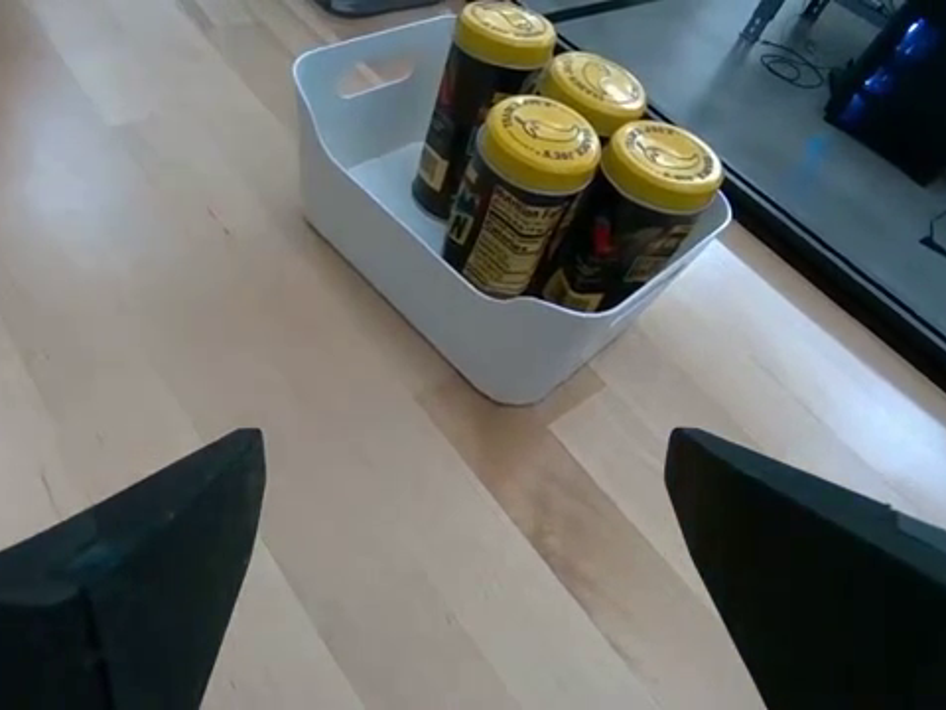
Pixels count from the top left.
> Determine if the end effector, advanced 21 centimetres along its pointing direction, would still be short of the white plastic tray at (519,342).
nope
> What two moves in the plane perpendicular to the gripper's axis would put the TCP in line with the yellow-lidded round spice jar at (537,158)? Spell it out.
four centimetres to the right / four centimetres up
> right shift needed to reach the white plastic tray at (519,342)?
yep
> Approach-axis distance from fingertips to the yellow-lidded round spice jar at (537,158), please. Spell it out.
sixteen centimetres
